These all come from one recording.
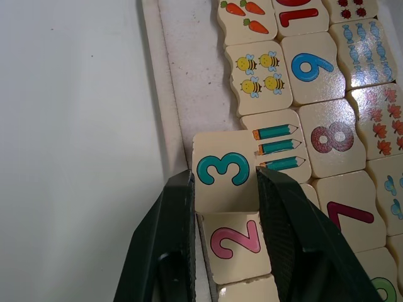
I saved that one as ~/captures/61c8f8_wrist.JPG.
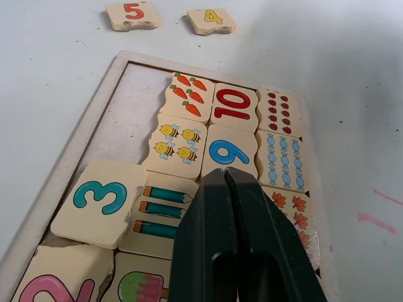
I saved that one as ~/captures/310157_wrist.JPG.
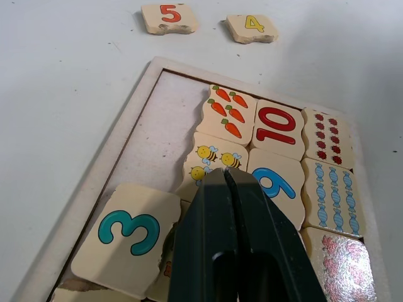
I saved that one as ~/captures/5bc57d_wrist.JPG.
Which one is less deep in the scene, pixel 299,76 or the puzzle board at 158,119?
The puzzle board at 158,119.
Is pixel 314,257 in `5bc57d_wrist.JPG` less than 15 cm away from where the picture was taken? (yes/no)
Yes.
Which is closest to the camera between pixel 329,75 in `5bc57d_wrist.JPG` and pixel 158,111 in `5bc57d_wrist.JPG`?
Pixel 158,111 in `5bc57d_wrist.JPG`.
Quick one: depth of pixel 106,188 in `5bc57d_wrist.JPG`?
10.1 cm.
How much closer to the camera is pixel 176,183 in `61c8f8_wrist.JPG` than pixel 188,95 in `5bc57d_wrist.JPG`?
5.3 cm.
